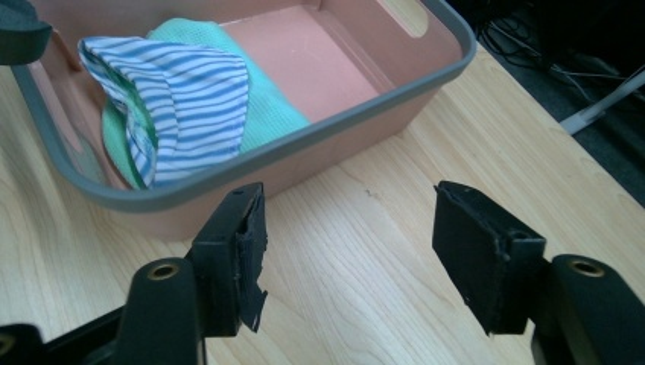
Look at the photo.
Query: Could you work out the distance between point <238, 75> and the striped cloth @ <183, 99>?
Result: 44 millimeters
Query: I'd like to know which is nearer the camera: point <610, 152> or the striped cloth @ <183, 99>.
Result: the striped cloth @ <183, 99>
Query: How much distance separates the camera from point <203, 215>?
Result: 190 millimeters
Query: Tell me: point <394, 78> or point <238, 75>, which is nearer the camera?
Result: point <238, 75>
Query: For the log: distance between point <394, 78> and point <610, 152>?
Result: 1571 millimeters
